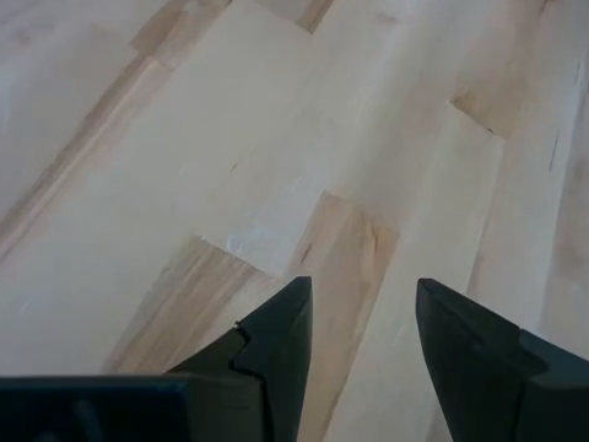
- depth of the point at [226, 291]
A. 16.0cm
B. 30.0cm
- A. 16.0cm
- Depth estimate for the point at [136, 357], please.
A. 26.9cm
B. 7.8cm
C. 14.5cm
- C. 14.5cm
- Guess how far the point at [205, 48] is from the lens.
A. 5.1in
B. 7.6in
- B. 7.6in
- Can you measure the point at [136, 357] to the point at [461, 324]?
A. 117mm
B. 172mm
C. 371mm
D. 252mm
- A. 117mm
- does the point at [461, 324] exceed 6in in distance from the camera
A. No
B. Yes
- A. No
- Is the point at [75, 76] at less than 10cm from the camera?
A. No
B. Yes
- A. No
